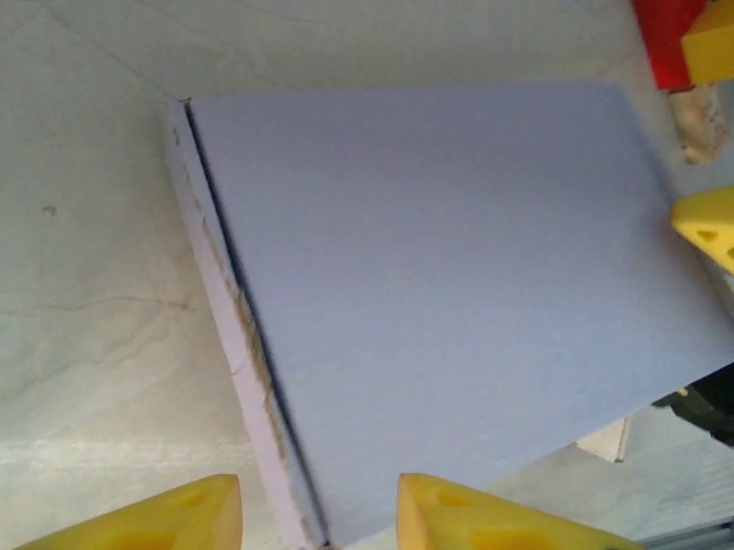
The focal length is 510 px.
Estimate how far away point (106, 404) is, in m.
0.18
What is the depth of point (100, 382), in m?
0.17
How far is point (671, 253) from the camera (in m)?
0.20
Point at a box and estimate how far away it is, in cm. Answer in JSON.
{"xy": [453, 282], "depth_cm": 15.4}
